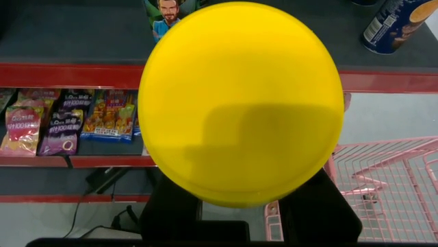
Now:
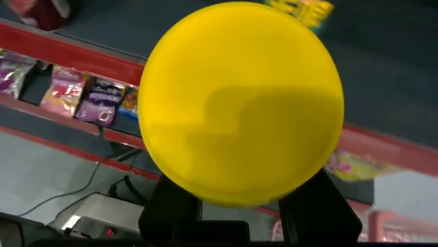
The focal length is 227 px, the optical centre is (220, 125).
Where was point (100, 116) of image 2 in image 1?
[64, 147]
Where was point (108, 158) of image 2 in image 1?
[86, 194]
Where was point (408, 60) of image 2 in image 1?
[296, 13]
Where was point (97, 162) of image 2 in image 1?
[76, 202]
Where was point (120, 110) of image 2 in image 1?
[82, 135]
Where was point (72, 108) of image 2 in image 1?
[33, 147]
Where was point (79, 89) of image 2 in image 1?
[37, 127]
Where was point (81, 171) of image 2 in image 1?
[62, 217]
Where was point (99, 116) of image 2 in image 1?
[63, 146]
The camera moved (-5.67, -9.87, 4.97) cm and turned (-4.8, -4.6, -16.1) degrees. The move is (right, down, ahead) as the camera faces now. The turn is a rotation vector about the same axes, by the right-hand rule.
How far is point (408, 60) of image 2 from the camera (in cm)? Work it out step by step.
In image 1: (296, 13)
Lens distortion: small
Corrected for the turn = (296, 13) rotated by (4.8, 4.6, 16.1) degrees = (354, 15)
Parallax in x = 354 − 408 = -54 px
Pixels from centre = 354 − 220 = 134 px
Depth = (focal length × move right − pixels from centre × move ahead) / parallax = (227 × (-5.67) − 134 × 4.97) / (-54) = (-1287.09 − 665.98) / (-54) = -1953.07 / (-54) = 36.2 cm
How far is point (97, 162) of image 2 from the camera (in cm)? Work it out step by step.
In image 1: (76, 202)
Lens distortion: small
Corrected for the turn = (76, 202) rotated by (4.8, 4.6, 16.1) degrees = (90, 141)
Parallax in y = 141 − 162 = -21 px
Pixels from centre = 141 − 125 = 16 px
Depth = (focal length × move down − pixels from centre × move ahead) / parallax = (227 × (-9.87) − 16 × 4.97) / (-21) = (-2240.49 − 79.52) / (-21) = -2320.01 / (-21) = 110.5 cm
